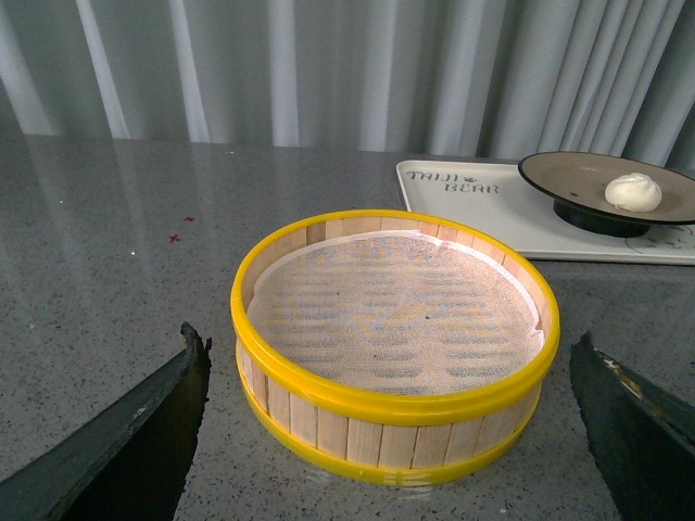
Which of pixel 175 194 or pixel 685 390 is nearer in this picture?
pixel 685 390

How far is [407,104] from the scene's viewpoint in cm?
71.5

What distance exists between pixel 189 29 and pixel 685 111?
79.7cm

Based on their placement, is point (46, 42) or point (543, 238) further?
point (46, 42)

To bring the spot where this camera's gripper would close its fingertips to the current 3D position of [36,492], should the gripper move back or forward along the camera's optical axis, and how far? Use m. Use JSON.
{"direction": "back", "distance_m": 0.044}

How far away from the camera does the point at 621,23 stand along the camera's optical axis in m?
0.615

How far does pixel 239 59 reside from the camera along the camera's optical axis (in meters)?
0.696

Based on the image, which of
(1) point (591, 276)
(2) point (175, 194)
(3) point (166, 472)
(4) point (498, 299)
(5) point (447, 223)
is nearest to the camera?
(3) point (166, 472)

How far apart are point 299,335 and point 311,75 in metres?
0.521

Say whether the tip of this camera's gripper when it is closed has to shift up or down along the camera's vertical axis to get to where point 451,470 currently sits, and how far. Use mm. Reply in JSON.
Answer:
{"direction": "down", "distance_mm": 90}

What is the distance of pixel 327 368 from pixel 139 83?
2.171 ft

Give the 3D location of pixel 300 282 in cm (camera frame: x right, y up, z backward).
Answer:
(-3.8, -1.2, -35.3)

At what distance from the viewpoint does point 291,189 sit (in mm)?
595

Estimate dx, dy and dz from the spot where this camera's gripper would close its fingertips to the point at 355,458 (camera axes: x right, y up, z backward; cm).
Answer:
(-0.4, -8.1, -13.0)

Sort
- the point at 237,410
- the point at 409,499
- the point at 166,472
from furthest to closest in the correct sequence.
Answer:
1. the point at 237,410
2. the point at 409,499
3. the point at 166,472

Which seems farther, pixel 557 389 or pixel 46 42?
pixel 46 42

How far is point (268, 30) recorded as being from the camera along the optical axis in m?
0.652

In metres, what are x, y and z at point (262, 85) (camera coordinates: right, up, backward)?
(-0.139, 0.299, -0.708)

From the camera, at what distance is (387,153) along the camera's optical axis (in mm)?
741

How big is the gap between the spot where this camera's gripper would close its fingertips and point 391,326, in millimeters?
221

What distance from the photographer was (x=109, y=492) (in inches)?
2.51

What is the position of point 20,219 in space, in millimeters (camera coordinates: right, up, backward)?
(-371, 54, -488)

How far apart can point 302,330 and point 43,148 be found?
2.099ft

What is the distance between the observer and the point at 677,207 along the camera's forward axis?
0.490 metres

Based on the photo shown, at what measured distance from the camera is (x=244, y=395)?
0.291 metres

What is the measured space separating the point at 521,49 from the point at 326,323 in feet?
1.938

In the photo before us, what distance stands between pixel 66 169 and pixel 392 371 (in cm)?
58.6
